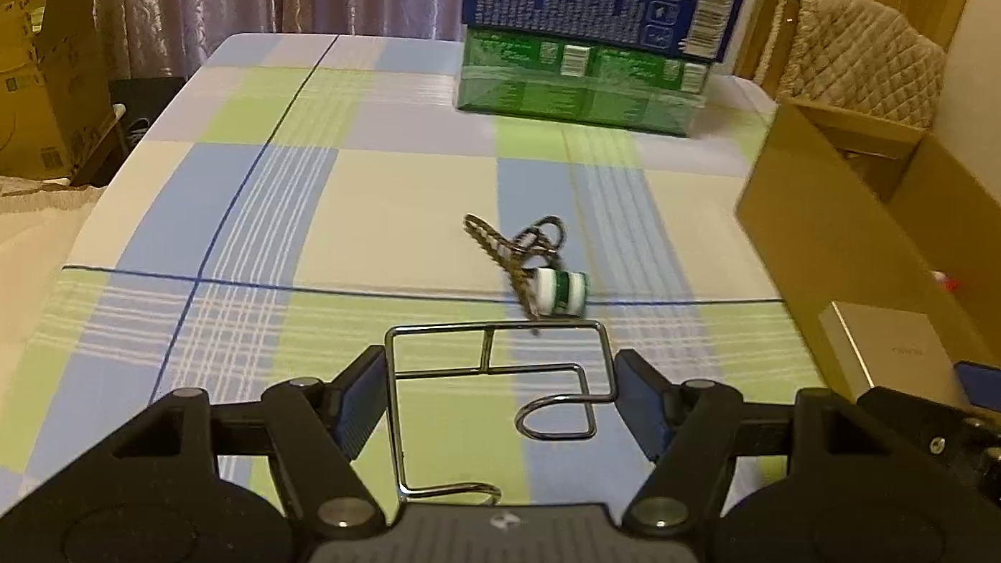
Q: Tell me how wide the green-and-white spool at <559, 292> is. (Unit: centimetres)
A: 3.6 cm
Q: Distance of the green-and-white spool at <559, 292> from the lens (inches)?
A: 13.7 in
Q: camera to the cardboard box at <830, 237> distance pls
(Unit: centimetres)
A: 34.0 cm
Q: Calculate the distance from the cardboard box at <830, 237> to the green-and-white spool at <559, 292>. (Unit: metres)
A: 0.205 m
